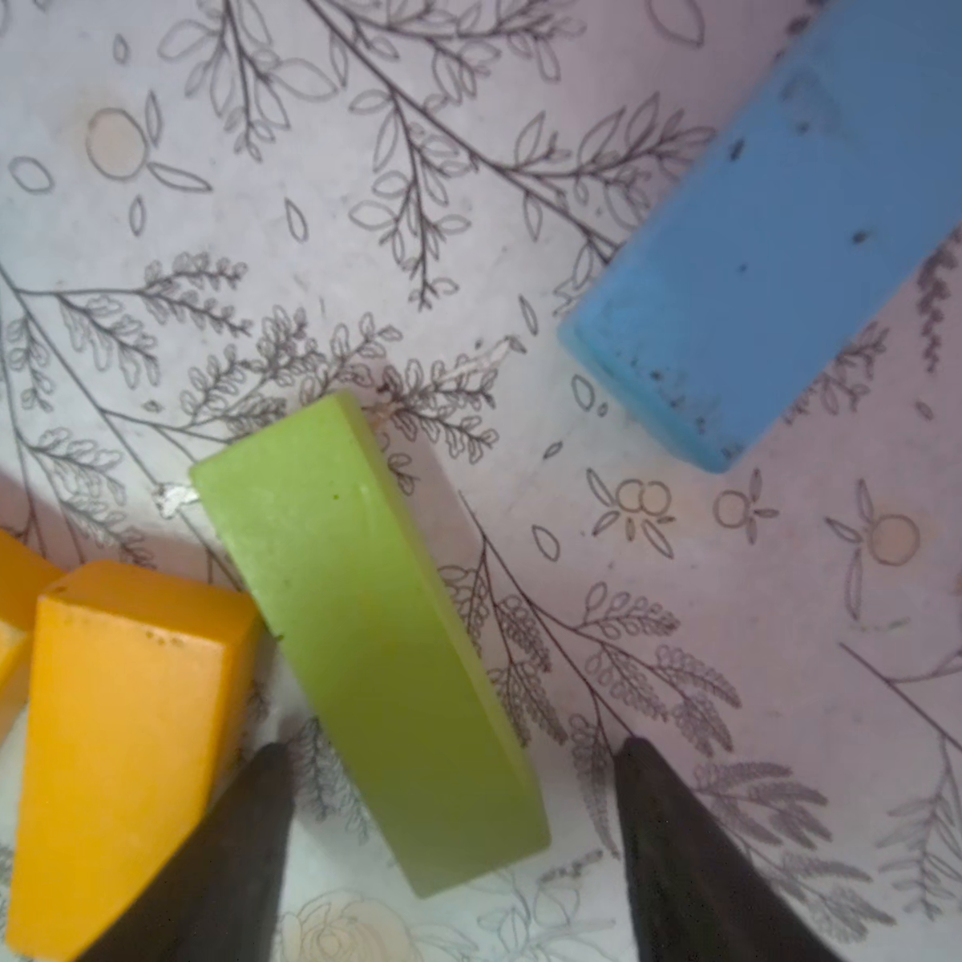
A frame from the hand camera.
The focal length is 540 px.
My fingers vs the short yellow block at (123, 749): how far apart, left to right? (Unit: cm) A rough figure will do. Positive means right. -5
